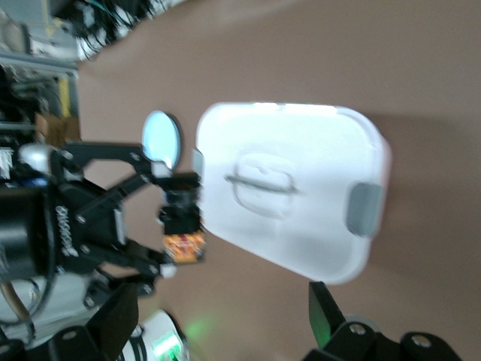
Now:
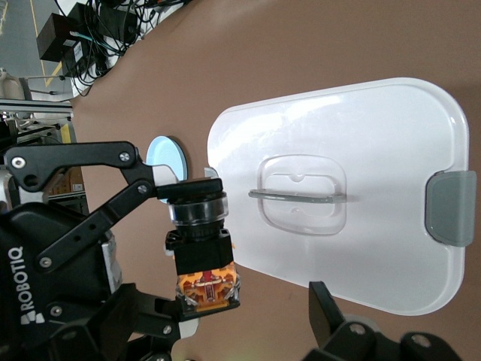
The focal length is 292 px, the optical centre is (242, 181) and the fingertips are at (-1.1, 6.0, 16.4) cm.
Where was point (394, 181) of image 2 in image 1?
[329, 185]
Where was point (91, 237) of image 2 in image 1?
[110, 207]
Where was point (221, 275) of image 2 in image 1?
[193, 241]
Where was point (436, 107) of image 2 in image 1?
[362, 135]
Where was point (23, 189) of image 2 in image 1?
[69, 171]
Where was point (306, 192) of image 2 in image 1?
[269, 183]
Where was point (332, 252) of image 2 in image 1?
[282, 232]
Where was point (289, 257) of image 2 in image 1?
[251, 232]
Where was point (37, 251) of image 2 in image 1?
[75, 212]
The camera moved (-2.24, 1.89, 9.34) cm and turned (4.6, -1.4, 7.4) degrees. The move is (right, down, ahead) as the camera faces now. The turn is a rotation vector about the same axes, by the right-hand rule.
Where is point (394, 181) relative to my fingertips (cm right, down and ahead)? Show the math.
Match in image 1: (329, 185)
Lens distortion: small
Corrected for the turn = (329, 185) rotated by (-4.6, 1.4, -7.4) degrees = (338, 197)
Parallax in x = 338 - 394 = -56 px
Pixels from centre = 338 - 242 = 96 px
Depth = (focal length × move right - pixels from centre × move ahead) / parallax = (292 × (-2.24) - 96 × 9.34) / (-56) = (-654.08 - 896.64) / (-56) = -1550.72 / (-56) = 27.7 cm
Right of the camera ≈ 14.6 cm
Down from the camera ≈ 0.0 cm
Offset = (right, down, depth) - fingertips = (14.6, 0.0, 27.7) - (-1.1, 6.0, 16.4) = (15.7, -6.0, 11.3) cm
Is that point where the fingertips would close? no
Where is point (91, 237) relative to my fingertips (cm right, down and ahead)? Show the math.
Match in image 1: (110, 207)
Lens distortion: small
Corrected for the turn = (110, 207) rotated by (-4.6, 1.4, -7.4) degrees = (123, 247)
Parallax in x = 123 - 91 = 32 px
Pixels from centre = 123 - 242 = -119 px
Depth = (focal length × move right - pixels from centre × move ahead) / parallax = (292 × (-2.24) - (-119) × 9.34) / 32 = (-654.08 - (-1111.46)) / 32 = 457.38 / 32 = 14.3 cm
Right of the camera = (x - centre x) × depth / focal length = (91 - 242) × 14.3 / 292 = -7.4 cm
Down from the camera = (y - centre y) × depth / focal length = (237 - 181) × 14.3 / 292 = 2.7 cm
Offset = (right, down, depth) - fingertips = (-7.4, 2.7, 14.3) - (-1.1, 6.0, 16.4) = (-6.3, -3.3, -2.1) cm
Is that point where the fingertips would close? no
